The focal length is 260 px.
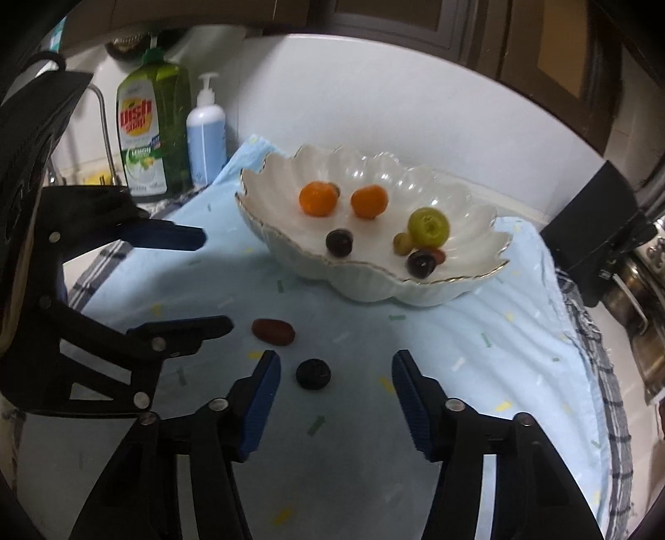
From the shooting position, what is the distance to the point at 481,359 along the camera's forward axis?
0.188 m

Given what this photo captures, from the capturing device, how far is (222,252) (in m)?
0.239

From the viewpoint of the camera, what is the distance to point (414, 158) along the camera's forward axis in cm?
35.7

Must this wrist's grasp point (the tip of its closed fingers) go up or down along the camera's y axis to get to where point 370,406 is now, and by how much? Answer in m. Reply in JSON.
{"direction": "down", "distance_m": 0.042}

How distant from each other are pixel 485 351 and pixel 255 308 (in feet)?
0.655

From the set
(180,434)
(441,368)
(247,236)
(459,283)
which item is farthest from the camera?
(247,236)

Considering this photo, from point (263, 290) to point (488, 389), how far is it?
20.6cm

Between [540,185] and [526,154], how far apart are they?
2.97 inches

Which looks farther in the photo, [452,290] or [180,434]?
[452,290]

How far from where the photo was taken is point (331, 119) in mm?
324

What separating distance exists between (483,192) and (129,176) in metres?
0.579

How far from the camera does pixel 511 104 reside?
0.836 ft

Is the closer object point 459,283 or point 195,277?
point 459,283

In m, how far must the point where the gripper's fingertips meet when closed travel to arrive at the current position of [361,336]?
0.066

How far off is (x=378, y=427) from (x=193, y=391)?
124mm

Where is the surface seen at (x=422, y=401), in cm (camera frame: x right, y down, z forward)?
(2.9, 3.8, 7.6)

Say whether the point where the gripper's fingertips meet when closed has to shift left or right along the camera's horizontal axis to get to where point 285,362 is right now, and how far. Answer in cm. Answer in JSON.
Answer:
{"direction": "left", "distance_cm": 3.6}

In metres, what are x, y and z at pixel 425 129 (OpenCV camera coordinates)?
(0.136, -0.237, 0.320)

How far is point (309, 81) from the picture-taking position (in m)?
0.281

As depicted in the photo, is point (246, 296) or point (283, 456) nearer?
point (283, 456)

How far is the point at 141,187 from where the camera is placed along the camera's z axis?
284mm

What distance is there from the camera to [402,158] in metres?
0.359

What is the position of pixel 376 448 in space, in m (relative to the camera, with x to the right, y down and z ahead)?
(0.025, 0.100, 0.133)

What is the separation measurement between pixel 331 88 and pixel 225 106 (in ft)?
0.562

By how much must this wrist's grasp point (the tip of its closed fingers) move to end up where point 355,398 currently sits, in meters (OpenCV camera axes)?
(0.012, 0.037, 0.028)

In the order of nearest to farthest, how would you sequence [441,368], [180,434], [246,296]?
[180,434], [441,368], [246,296]

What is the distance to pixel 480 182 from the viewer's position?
1.200ft
